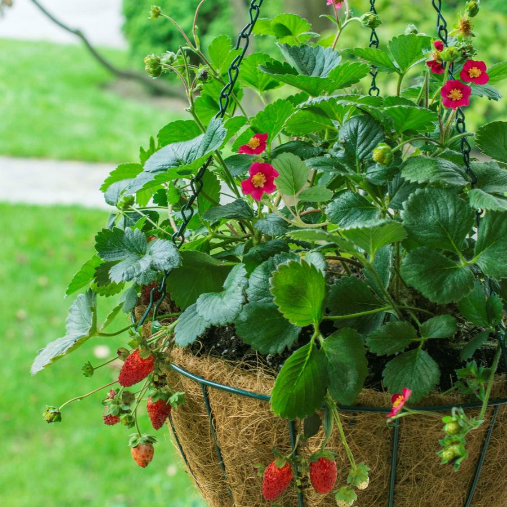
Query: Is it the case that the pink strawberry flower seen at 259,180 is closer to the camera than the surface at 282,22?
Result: Yes.
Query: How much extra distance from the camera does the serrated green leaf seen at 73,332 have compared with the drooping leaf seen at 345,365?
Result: 4.1in.
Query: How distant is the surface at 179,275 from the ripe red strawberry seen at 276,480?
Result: 7.0in.
